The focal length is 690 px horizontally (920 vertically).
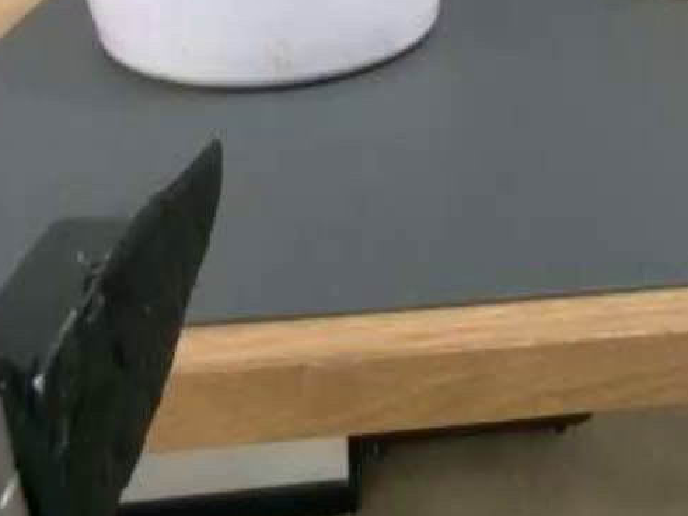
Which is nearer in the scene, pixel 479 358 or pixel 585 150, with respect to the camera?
pixel 479 358

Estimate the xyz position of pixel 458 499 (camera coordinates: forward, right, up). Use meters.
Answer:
(1.164, 0.197, -0.305)

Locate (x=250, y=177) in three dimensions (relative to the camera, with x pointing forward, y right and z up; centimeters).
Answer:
(28.1, -3.7, 2.5)

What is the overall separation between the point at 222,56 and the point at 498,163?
0.446 ft

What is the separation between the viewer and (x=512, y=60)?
0.36 meters

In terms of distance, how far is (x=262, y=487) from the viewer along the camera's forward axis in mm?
1155

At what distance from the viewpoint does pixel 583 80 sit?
0.34 m

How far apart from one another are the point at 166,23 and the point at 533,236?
0.19 metres

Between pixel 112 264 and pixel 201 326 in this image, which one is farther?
pixel 201 326

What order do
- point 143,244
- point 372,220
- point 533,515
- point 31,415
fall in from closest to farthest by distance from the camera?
point 31,415 < point 143,244 < point 372,220 < point 533,515

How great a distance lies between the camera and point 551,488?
3.820 ft

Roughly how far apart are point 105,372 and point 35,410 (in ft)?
0.05

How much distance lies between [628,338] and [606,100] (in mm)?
134

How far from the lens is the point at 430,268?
234mm

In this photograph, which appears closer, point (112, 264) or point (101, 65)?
point (112, 264)

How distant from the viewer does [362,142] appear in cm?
29.9

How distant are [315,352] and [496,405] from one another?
0.06 meters

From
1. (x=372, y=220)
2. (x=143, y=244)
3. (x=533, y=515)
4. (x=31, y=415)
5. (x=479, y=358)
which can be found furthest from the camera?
(x=533, y=515)

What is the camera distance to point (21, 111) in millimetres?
332

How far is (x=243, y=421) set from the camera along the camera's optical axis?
0.23 meters

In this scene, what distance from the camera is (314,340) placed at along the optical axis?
0.22 m

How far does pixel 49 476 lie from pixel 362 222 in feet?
0.58

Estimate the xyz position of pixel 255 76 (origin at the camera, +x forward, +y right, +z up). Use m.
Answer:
(0.330, -0.041, 0.066)
